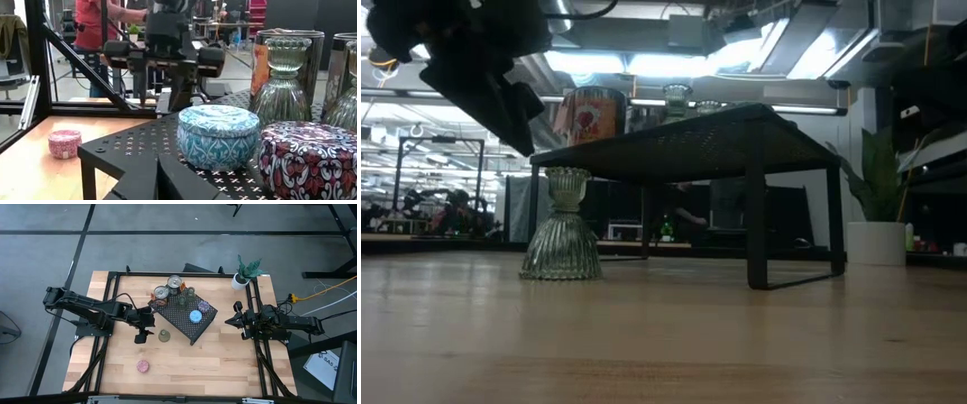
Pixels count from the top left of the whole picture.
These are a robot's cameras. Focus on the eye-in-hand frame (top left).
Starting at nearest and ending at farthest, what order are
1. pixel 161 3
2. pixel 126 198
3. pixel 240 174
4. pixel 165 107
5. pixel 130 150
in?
pixel 126 198, pixel 240 174, pixel 130 150, pixel 161 3, pixel 165 107

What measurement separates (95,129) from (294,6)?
2.308 metres

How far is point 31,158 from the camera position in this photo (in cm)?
52.6

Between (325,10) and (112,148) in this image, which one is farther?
(325,10)

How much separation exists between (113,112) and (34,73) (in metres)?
0.223

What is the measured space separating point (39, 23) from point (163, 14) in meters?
0.388

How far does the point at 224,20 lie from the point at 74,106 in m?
3.355

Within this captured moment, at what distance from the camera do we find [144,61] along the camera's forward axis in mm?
476

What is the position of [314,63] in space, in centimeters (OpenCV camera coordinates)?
(12.6, -3.4, 31.2)

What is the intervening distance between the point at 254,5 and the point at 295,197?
3931mm

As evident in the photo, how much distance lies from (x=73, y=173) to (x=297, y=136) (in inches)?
15.43

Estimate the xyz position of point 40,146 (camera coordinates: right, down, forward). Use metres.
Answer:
(-0.277, 0.095, 0.573)

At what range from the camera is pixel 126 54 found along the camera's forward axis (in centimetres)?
48.3

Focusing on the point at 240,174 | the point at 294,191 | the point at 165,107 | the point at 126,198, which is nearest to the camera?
the point at 126,198

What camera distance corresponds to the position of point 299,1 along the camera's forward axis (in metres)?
2.520

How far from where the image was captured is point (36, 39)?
0.694 metres

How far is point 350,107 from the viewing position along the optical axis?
0.262 m

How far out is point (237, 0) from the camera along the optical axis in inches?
151.81

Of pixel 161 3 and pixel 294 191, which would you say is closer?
pixel 294 191

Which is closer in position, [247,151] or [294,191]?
[294,191]

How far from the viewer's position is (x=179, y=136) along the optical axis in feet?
0.786

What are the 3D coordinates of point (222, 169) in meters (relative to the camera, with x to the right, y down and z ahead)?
(0.031, 0.050, 0.223)

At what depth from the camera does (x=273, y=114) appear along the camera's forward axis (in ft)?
0.967
